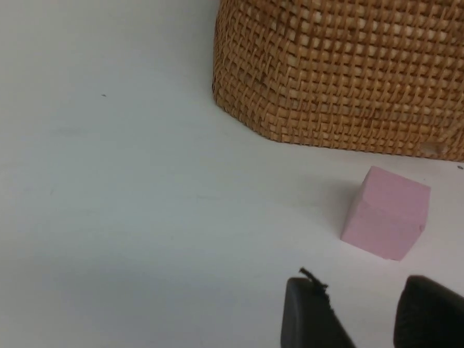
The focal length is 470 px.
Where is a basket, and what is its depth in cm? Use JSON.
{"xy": [369, 75], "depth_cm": 28.5}
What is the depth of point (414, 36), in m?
0.268
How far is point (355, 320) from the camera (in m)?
0.237
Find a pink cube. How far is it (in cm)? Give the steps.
Pixel: (388, 216)
Edges: (373, 253), (403, 177)
Span in the image = sqrt((403 - 373)^2 + (253 - 177)^2) = 82 px
Actual span ≈ 4.6 cm
Depth = focal length * actual span / span in the image = 470 * 4.6 / 82 = 26.4 cm
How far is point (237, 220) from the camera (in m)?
0.273
